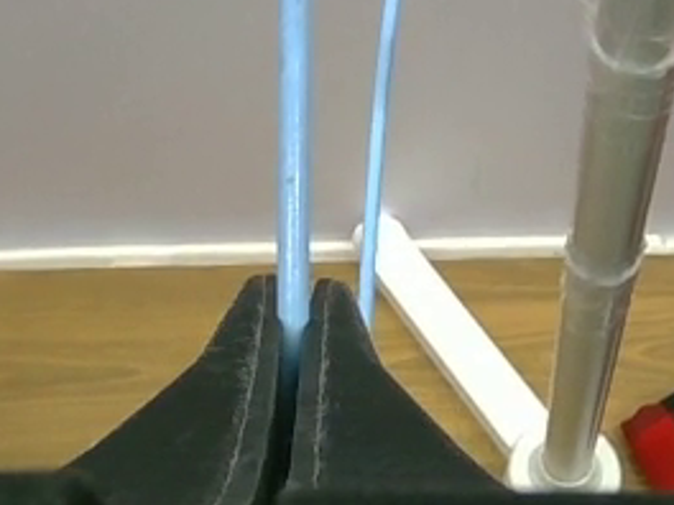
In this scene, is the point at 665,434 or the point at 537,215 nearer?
the point at 665,434

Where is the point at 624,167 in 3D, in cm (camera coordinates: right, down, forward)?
(7.5, -2.3, 26.0)

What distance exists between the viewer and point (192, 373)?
10.6 centimetres

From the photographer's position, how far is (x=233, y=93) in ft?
1.718

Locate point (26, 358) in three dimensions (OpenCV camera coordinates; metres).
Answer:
(-0.188, 0.064, 0.615)

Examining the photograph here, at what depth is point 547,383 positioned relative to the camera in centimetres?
56.9

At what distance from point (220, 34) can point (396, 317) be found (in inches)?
8.13

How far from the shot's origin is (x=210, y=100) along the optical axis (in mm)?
528

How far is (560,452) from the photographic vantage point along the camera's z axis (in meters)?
0.460

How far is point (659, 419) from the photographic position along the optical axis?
52.8 centimetres

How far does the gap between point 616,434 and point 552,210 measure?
0.444ft

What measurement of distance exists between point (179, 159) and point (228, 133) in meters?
0.038

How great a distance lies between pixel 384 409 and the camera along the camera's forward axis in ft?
0.310

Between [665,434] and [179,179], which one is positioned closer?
[665,434]

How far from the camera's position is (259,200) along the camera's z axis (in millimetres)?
603

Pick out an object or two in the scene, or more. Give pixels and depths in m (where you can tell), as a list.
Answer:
- upright pole (647, 62): 0.222 m
- light-blue hanger (289, 36)

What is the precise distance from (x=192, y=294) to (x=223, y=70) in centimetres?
16.9
